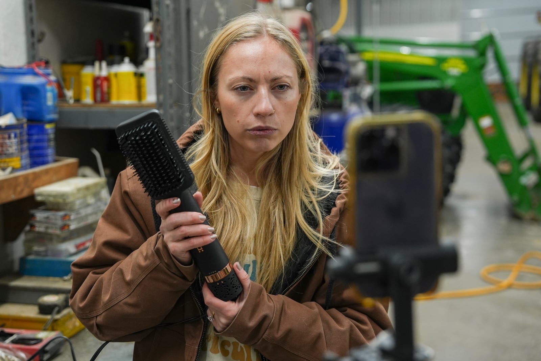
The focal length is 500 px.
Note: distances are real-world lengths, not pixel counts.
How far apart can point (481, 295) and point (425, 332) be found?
64cm

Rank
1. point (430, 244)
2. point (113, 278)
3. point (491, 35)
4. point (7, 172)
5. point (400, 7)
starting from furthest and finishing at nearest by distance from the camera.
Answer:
point (400, 7) → point (491, 35) → point (7, 172) → point (113, 278) → point (430, 244)

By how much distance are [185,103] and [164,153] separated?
112cm

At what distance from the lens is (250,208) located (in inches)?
49.4

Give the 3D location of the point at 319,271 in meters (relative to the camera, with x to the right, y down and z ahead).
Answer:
(0.12, 0.22, 1.20)

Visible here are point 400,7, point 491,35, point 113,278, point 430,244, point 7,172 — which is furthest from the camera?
point 400,7

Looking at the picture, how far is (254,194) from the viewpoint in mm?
1277

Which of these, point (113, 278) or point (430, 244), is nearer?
point (430, 244)

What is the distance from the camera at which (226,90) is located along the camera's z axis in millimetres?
1152

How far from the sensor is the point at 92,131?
250 centimetres

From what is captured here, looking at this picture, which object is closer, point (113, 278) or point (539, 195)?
point (113, 278)

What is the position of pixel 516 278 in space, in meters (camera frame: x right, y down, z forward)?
(1.62, 0.64, 3.32)

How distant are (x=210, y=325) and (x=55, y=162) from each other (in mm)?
1056

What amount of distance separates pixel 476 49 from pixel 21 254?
3887 millimetres

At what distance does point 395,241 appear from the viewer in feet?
1.49

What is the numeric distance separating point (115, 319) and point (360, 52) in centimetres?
404

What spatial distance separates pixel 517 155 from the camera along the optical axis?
5.06 metres

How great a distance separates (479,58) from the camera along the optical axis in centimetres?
428

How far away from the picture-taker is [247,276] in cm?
102

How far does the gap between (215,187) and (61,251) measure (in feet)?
2.62

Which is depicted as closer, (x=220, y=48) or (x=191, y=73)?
(x=220, y=48)

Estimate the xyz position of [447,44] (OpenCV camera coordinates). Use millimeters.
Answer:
(1618, -1243, 4598)

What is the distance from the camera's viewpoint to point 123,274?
1064 millimetres
